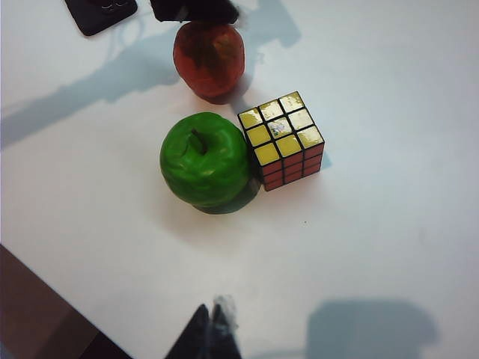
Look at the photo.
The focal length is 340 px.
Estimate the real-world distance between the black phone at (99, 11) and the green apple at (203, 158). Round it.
0.30 m
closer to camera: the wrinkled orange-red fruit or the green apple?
The green apple
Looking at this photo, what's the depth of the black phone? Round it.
0.44 m
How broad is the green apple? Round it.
0.07 m
